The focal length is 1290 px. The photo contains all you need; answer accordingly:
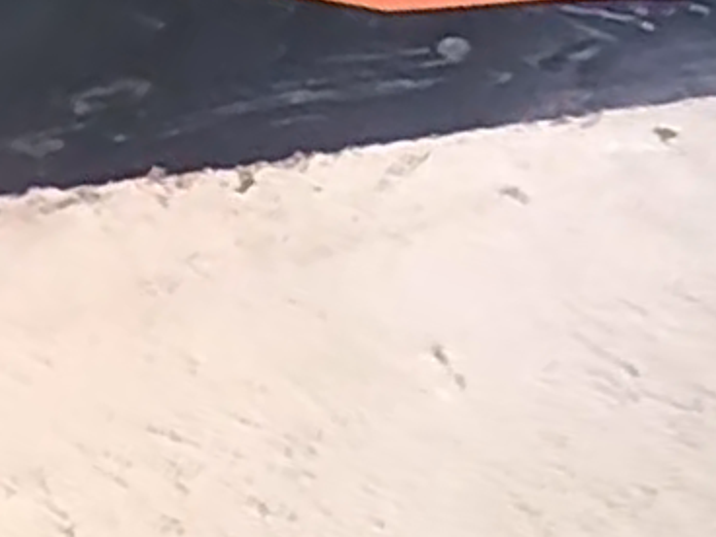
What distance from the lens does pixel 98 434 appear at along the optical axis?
0.697 feet

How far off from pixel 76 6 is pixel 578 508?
212mm

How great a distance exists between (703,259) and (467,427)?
0.185 ft

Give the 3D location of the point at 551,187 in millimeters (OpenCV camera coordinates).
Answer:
(37, -16, 256)

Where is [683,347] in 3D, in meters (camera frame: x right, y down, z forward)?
(0.055, 0.013, 0.225)

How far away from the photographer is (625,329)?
22.7 cm

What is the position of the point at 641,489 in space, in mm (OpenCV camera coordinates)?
(43, 34, 206)

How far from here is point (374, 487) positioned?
8.08 inches

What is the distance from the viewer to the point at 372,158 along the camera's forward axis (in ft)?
0.87

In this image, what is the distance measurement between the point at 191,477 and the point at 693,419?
81 millimetres

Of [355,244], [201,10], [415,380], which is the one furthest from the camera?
[201,10]

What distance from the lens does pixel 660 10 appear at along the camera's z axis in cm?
33.9

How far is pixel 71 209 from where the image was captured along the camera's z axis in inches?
9.94

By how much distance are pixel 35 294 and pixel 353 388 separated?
2.52 inches

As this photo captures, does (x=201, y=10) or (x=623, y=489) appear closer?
(x=623, y=489)

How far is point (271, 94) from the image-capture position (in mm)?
319

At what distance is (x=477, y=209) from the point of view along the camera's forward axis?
252 millimetres

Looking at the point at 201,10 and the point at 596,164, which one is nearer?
the point at 596,164

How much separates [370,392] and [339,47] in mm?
137

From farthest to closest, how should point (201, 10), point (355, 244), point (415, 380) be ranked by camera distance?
point (201, 10), point (355, 244), point (415, 380)

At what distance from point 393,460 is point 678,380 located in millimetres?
50

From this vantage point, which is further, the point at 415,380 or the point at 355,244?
the point at 355,244

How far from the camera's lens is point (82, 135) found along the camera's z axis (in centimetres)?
30.9
